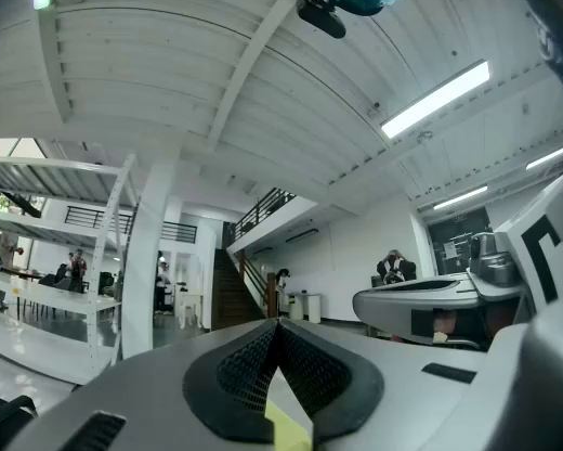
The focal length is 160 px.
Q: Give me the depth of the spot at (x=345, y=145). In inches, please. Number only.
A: 76.5
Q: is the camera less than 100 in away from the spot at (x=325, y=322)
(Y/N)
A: N.
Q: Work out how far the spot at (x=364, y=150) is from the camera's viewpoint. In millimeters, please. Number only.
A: 1995
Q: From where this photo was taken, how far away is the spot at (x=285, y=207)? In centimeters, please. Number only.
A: 354.0
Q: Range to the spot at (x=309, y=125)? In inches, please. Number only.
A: 66.2
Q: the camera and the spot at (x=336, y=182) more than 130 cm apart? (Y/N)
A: Y.
